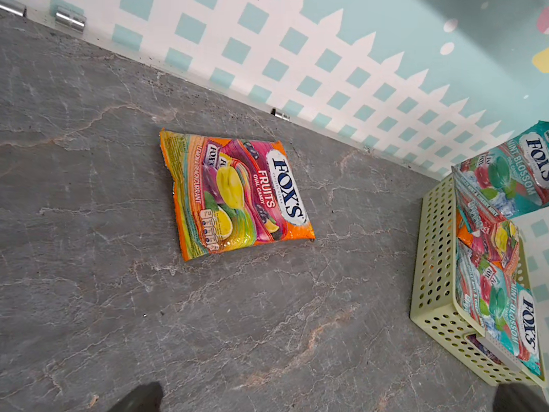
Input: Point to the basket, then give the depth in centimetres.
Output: (433, 275), 47.1 cm
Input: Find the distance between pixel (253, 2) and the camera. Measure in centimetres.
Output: about 42.6 cm
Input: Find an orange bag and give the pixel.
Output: (237, 195)
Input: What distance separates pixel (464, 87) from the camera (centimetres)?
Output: about 55.8 cm
